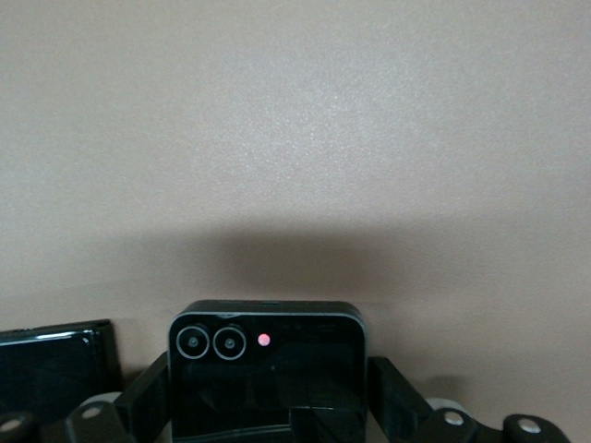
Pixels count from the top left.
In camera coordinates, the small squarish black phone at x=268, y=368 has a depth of 12.3 centimeters.
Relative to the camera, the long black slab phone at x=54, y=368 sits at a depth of 13.7 centimeters.
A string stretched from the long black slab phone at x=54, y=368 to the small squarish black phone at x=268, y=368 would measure 8.5 centimeters.
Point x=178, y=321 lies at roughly 12.2 centimeters from the camera.
